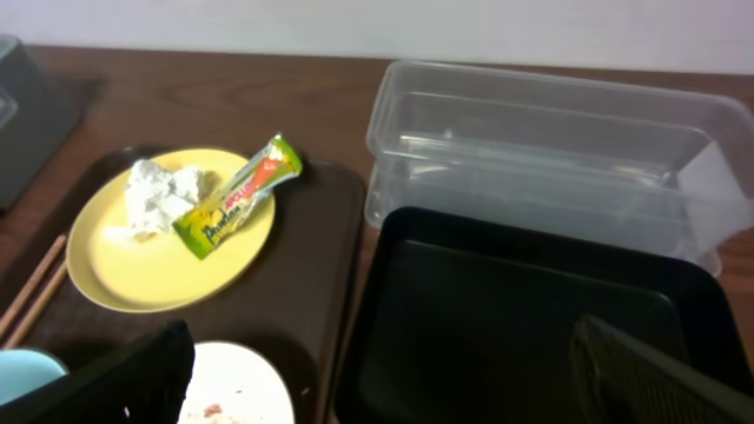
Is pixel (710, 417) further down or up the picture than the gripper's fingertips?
down
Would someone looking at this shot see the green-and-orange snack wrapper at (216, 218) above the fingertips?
yes
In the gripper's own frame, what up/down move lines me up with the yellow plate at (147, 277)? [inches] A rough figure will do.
down by 5 in
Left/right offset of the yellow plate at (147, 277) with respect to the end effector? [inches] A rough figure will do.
left by 8 in
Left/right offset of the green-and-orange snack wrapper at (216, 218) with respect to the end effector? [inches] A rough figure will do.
left by 6 in
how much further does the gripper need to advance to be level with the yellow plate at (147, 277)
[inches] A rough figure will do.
around 8 in
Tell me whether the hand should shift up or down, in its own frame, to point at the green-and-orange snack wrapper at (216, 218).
down
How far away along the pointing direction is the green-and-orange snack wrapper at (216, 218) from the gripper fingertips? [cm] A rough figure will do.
around 25 cm
